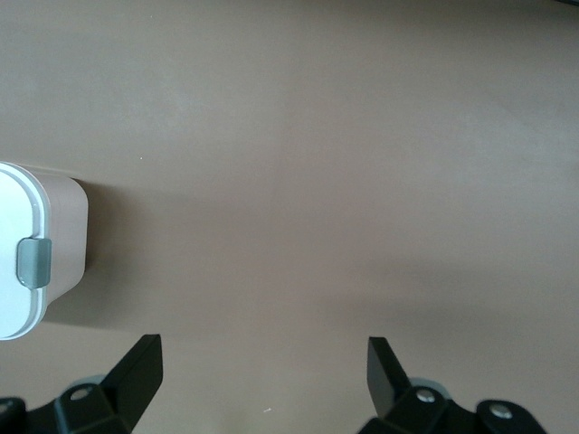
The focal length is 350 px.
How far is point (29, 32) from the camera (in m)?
0.549
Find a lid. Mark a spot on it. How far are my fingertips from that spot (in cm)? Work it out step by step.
Where the fingertips would meet: at (268, 345), depth ≈ 16.4 cm
Lid: at (24, 208), depth ≈ 43.2 cm
Ahead = object depth − fingertip depth = 43.2 − 16.4 = 26.8 cm
Right of the fingertips ≈ -32.2 cm
Down from the fingertips ≈ -7.2 cm
Distance = √(ahead² + right² + down²) = √(26.8² + (-32.2)² + (-7.2)²) = 42.5 cm
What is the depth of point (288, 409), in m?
0.635
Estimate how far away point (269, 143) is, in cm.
56.7
